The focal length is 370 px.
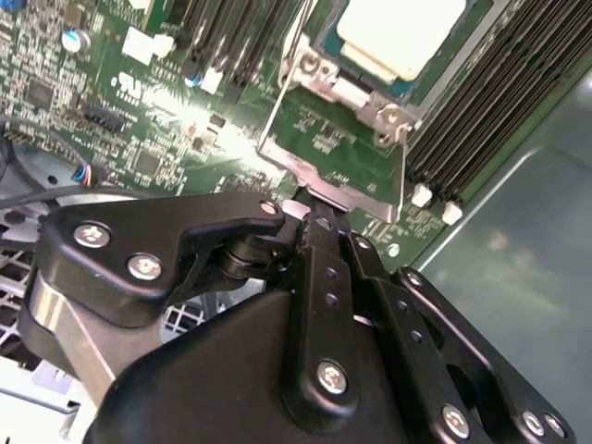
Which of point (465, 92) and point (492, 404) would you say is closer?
point (492, 404)

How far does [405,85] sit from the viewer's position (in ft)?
0.547

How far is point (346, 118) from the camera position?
18.1 centimetres

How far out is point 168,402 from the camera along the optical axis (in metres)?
0.052

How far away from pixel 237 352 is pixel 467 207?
6.91 inches

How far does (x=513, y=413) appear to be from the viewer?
0.080 metres

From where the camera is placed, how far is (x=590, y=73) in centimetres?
16.8

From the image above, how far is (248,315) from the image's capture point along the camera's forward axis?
7.5cm

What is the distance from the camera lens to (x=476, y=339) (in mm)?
102

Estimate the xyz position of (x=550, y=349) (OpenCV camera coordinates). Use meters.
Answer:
(0.159, 0.080, 0.225)

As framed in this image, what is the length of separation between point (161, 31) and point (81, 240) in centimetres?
10.9

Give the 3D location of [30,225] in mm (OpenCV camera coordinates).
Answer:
(-165, 3, 228)

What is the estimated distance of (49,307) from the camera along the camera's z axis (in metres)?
0.068

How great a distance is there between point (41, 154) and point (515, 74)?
249 millimetres

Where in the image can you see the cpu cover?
(356,193)

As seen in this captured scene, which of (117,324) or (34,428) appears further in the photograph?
(34,428)

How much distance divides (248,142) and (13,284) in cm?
14.6

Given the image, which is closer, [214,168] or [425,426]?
[425,426]
